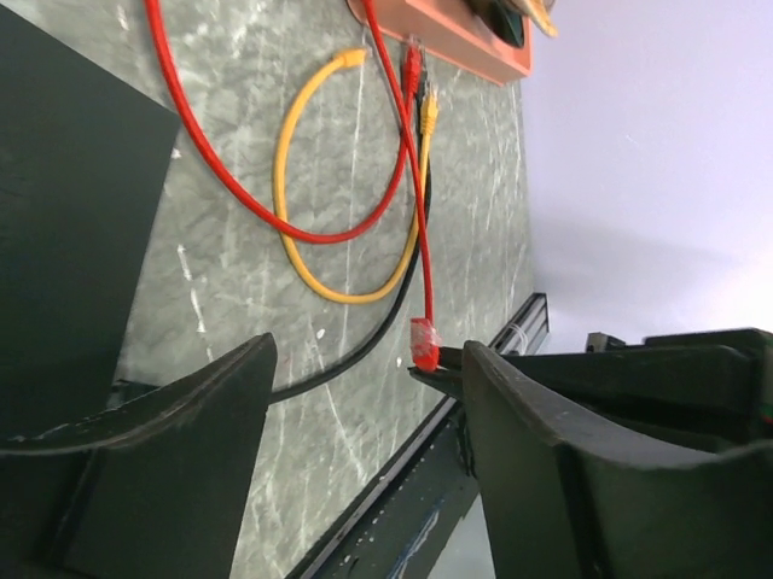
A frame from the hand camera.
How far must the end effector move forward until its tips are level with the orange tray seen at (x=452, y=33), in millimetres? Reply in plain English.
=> The axial distance from the jaws to the orange tray seen at (x=452, y=33) is 335 millimetres.
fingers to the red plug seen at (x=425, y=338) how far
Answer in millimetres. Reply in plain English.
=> Distance from the claw tips to the red plug seen at (x=425, y=338) is estimated at 40 millimetres.
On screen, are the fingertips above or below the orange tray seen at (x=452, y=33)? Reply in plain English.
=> The fingertips appear below the orange tray seen at (x=452, y=33) in the frame.
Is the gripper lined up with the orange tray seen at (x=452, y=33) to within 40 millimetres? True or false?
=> false
